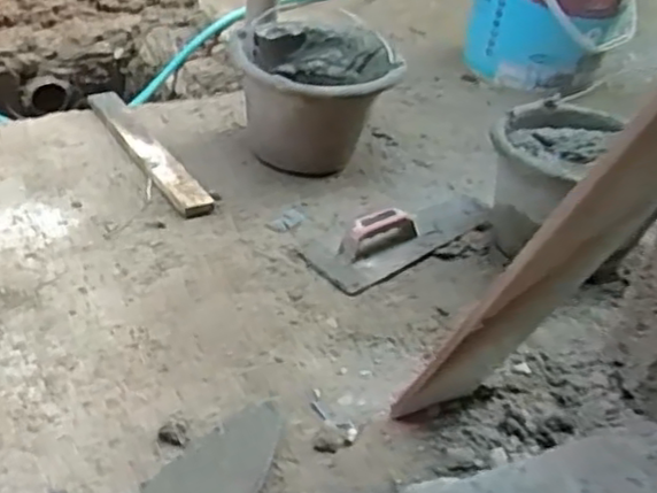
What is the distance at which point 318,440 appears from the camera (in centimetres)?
73.3

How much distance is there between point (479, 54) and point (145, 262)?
0.982 m

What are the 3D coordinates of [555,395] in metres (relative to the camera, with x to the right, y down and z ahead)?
(0.224, 0.152, 0.830)

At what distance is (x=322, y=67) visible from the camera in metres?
1.238

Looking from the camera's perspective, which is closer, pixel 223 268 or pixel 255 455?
pixel 255 455

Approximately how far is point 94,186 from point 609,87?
1197 mm

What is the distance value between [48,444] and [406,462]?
33.1cm

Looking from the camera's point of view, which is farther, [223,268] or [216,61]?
[216,61]

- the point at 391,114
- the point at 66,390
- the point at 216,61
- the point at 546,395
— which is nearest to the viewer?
the point at 66,390

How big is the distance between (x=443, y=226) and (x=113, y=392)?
543mm

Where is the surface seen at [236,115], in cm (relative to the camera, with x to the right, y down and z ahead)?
(-16.3, -22.6, 130.9)

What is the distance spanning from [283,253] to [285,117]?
0.725ft

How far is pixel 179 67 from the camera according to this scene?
1690mm

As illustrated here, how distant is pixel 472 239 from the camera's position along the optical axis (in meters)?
1.068

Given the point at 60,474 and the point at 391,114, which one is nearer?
the point at 60,474

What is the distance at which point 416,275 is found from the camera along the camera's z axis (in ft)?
3.279

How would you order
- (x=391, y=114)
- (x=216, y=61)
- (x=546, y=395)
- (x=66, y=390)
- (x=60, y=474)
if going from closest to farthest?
(x=60, y=474), (x=66, y=390), (x=546, y=395), (x=391, y=114), (x=216, y=61)

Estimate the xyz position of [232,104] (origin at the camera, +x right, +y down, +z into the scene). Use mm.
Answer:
(-166, -241, 1284)

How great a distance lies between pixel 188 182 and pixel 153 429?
17.51 inches

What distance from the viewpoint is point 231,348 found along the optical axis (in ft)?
2.667

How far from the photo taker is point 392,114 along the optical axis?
1416 mm

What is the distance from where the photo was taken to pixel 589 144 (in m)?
1.061

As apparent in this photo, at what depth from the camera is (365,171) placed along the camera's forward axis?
1225 mm
